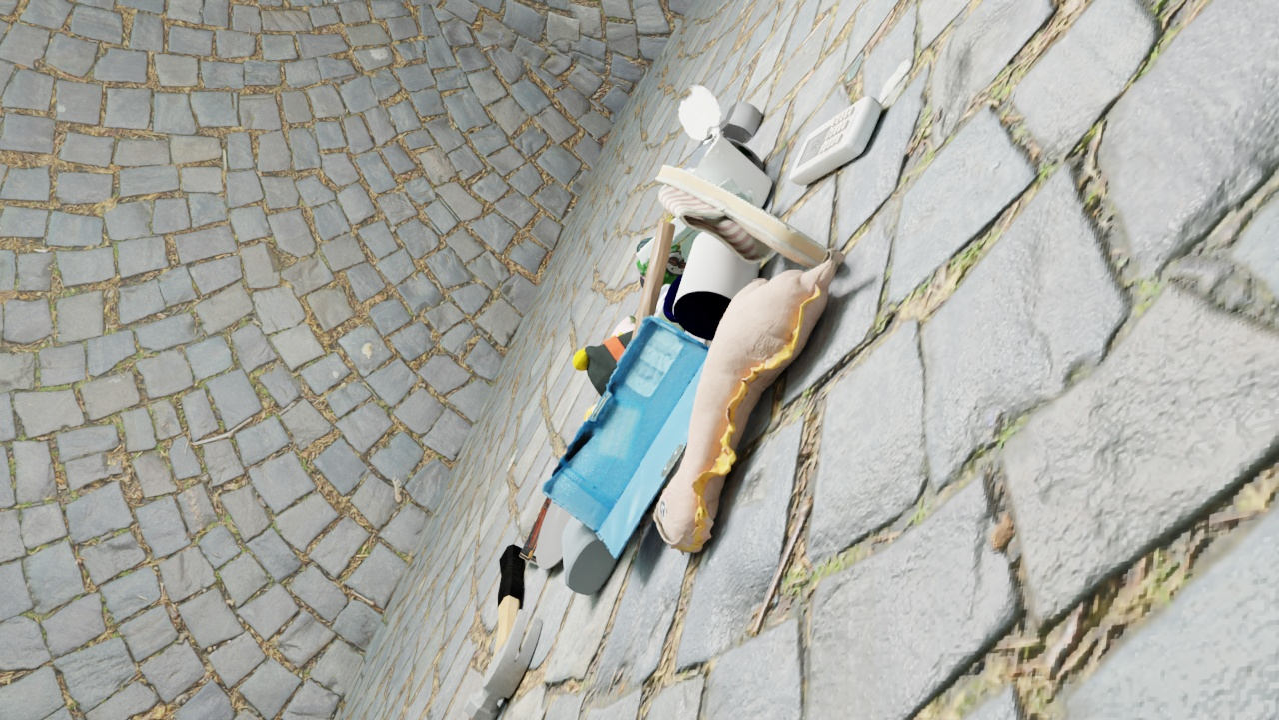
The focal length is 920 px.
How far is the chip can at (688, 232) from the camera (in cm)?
125.2
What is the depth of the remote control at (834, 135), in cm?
95.1
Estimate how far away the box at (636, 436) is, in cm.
94.8
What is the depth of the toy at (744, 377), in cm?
78.6
